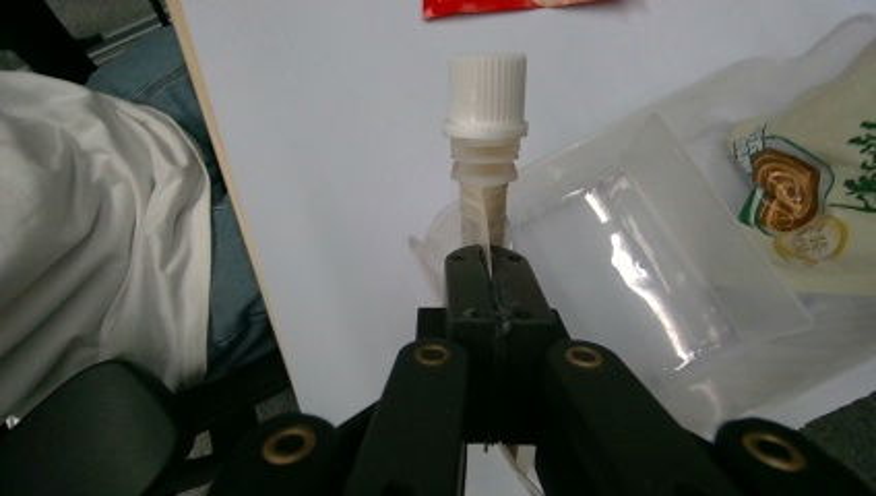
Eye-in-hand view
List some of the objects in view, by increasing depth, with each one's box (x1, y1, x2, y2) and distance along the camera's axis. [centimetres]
beige snack bag: [729, 43, 876, 296], 22.9 cm
clear plastic container: [411, 17, 876, 438], 28.0 cm

